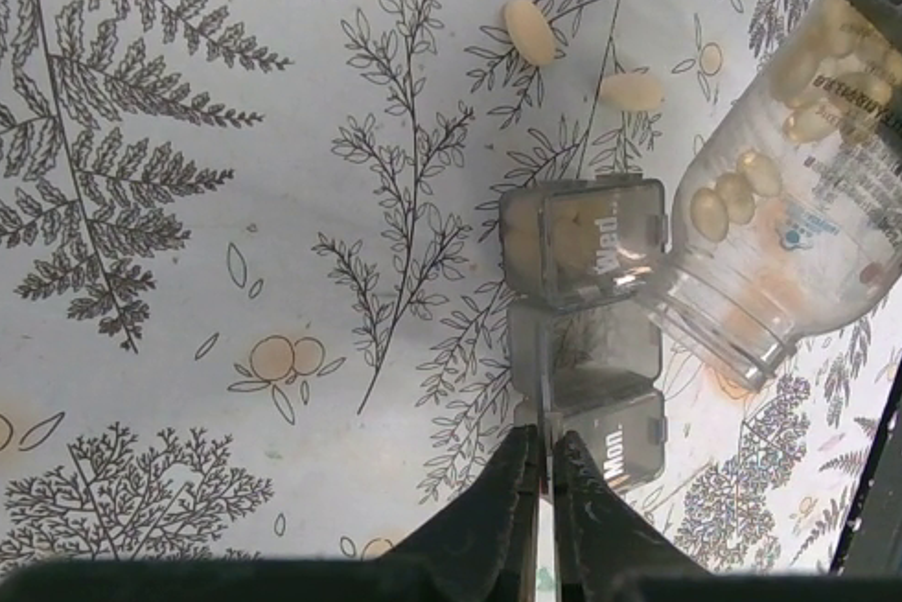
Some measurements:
Prompt: How far in front of the tool tip does the pill bottle at 810,199 sit along the approach axis, ignoring sideways offset (centimeters)? Format: JSON
Response: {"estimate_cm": 3.1}

Prompt: Check whether the pill bottle at 810,199 lies right of the TCP. Format: JSON
Response: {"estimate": true}

